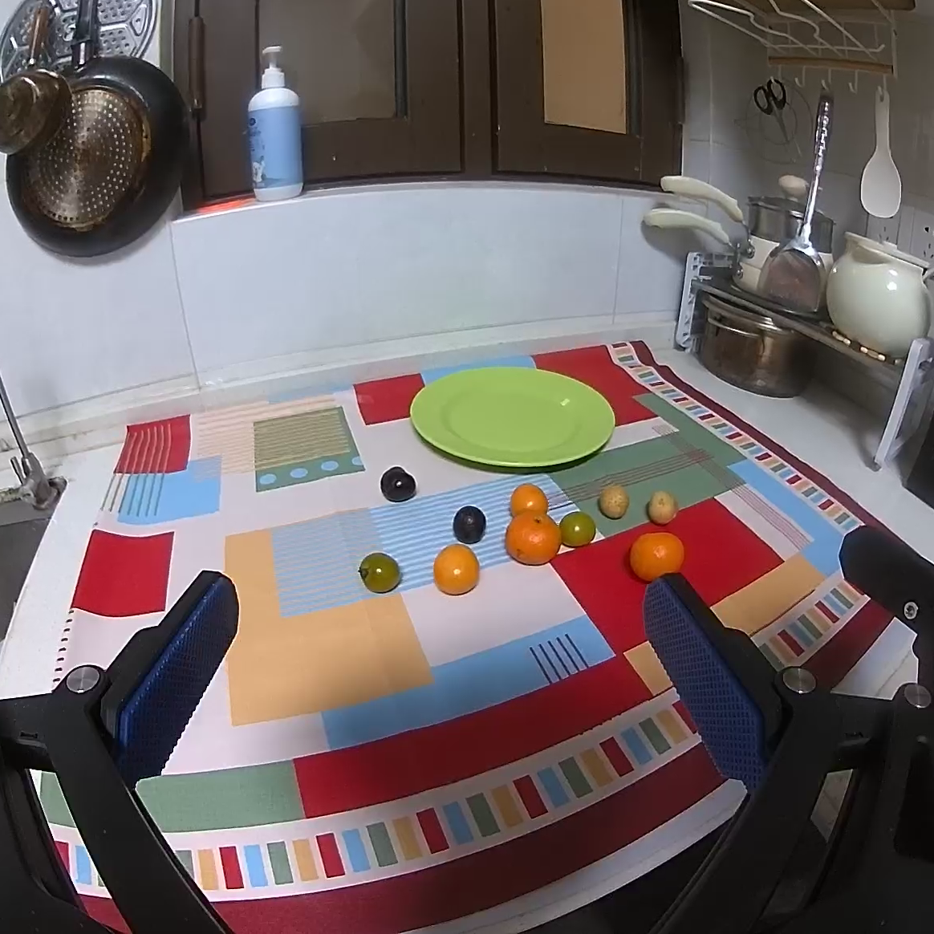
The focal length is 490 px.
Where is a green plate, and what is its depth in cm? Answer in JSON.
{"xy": [497, 414], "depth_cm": 54.5}
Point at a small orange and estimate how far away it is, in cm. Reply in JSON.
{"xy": [657, 555], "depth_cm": 31.3}
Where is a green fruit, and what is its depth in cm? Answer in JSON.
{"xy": [376, 570], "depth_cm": 32.5}
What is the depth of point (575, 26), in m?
0.523
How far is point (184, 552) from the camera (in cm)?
36.1
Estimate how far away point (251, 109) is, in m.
0.423
